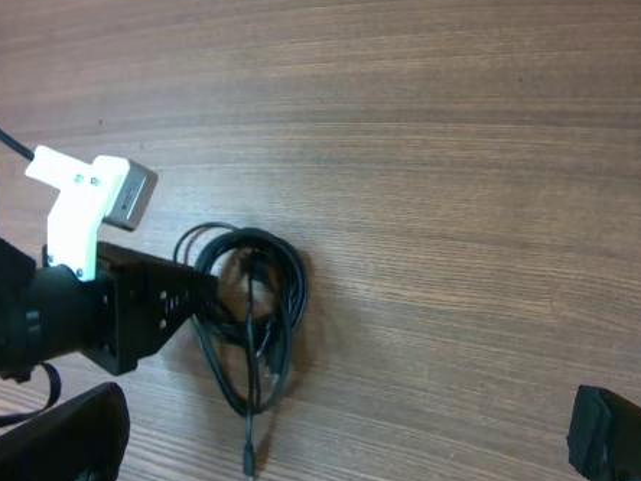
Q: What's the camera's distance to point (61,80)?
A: 58.0 cm
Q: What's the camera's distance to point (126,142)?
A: 50.2 cm
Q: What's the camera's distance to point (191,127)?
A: 47.6 cm
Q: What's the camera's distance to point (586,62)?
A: 34.9 cm
